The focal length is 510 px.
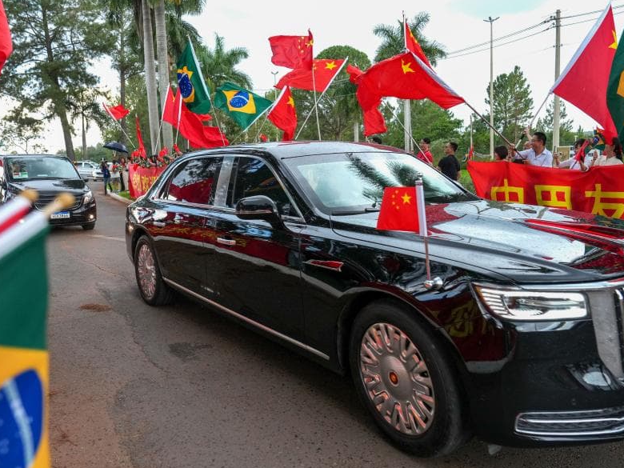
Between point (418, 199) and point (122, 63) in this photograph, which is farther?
point (122, 63)

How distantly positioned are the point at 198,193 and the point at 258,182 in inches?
39.9

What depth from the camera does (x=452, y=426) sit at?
2618 mm

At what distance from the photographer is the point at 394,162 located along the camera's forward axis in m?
4.27

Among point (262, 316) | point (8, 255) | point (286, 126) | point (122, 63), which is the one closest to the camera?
point (8, 255)

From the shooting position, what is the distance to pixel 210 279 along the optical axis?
14.6ft

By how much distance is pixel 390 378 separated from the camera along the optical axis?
2.92m

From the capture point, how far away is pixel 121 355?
4.38m

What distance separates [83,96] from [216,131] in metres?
31.6

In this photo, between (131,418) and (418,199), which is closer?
(418,199)

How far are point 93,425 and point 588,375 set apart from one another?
9.47ft

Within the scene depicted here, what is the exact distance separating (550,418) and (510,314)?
51cm

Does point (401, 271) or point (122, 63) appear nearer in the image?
point (401, 271)

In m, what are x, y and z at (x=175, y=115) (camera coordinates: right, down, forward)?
(-3.76, -3.26, 13.70)

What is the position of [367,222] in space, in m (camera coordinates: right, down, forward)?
(0.35, -0.08, 3.27)

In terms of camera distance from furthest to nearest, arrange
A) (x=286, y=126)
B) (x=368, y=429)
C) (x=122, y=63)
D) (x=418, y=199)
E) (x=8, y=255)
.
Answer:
(x=122, y=63), (x=286, y=126), (x=368, y=429), (x=418, y=199), (x=8, y=255)

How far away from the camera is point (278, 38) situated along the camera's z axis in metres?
12.4

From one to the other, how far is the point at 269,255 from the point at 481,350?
1.70 m

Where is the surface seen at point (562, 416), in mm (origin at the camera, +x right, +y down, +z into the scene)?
(1149, 837, 2425)

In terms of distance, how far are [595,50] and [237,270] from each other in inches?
194

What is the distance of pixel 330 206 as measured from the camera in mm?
3539

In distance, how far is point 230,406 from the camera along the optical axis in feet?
11.3

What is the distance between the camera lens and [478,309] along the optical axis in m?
2.45
